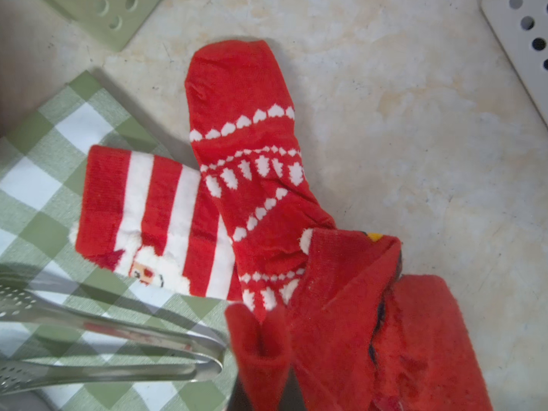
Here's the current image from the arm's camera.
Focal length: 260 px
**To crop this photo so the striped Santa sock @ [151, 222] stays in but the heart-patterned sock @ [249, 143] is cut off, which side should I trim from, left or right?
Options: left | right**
right

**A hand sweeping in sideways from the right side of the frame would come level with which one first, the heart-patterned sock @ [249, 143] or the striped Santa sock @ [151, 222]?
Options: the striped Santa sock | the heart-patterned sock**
the heart-patterned sock

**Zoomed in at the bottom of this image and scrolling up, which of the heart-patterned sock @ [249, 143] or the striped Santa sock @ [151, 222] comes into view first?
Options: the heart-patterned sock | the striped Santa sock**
the striped Santa sock

